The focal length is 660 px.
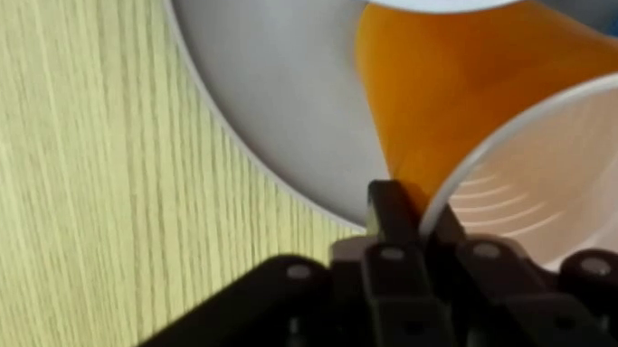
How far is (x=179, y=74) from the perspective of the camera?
10.15 inches

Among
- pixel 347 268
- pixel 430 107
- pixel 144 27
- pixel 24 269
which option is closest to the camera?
pixel 347 268

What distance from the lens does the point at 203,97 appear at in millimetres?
243

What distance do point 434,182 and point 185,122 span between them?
143 millimetres

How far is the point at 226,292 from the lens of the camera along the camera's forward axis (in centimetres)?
11.7

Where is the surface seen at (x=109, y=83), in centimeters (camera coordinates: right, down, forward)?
(-7.8, -3.5, 25.6)

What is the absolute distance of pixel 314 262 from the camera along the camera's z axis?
0.13 m

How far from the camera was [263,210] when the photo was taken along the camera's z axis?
0.936ft

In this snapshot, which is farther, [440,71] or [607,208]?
[607,208]

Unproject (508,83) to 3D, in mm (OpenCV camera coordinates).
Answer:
(43, -20, 146)

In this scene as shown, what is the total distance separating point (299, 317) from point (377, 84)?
106mm

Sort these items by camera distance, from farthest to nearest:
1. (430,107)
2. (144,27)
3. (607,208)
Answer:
1. (144,27)
2. (607,208)
3. (430,107)

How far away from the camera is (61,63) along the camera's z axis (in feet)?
0.82

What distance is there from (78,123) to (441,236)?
17.2cm

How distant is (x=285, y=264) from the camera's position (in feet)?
0.40

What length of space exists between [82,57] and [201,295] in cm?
11.8

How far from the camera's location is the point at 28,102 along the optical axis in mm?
255

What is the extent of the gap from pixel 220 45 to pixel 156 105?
0.04m

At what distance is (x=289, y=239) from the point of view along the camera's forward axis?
0.957ft

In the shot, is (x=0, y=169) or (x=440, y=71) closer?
(x=440, y=71)

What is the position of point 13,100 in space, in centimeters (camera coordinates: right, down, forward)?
(-11.6, -2.8, 25.4)

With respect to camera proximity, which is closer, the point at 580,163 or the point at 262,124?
the point at 580,163

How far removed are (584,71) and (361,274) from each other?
6.2 cm
